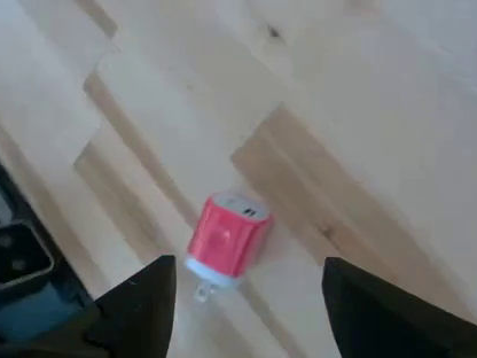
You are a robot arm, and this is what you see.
How far is the pink charger from where the picture was taken?

0.161 m.

width of the pink charger?

0.029 m.

